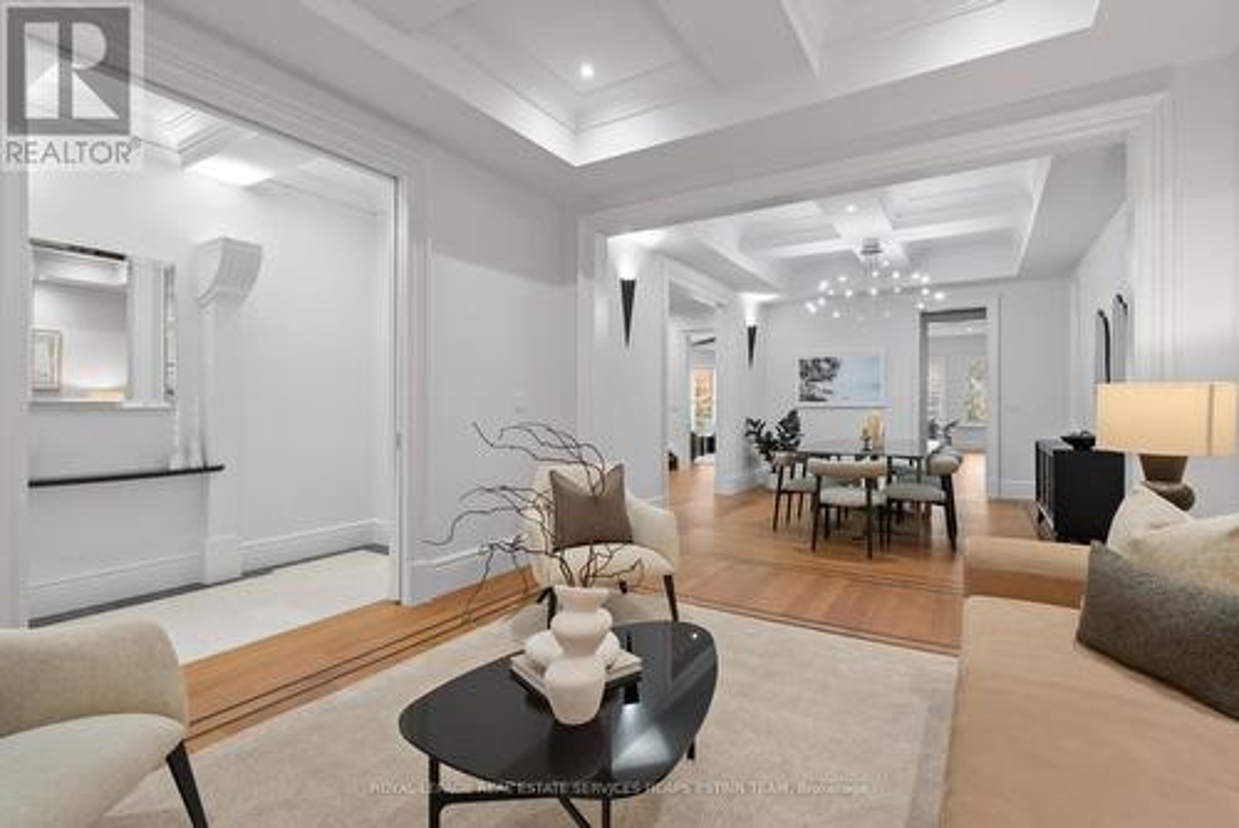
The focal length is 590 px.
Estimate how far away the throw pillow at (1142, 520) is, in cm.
183.2
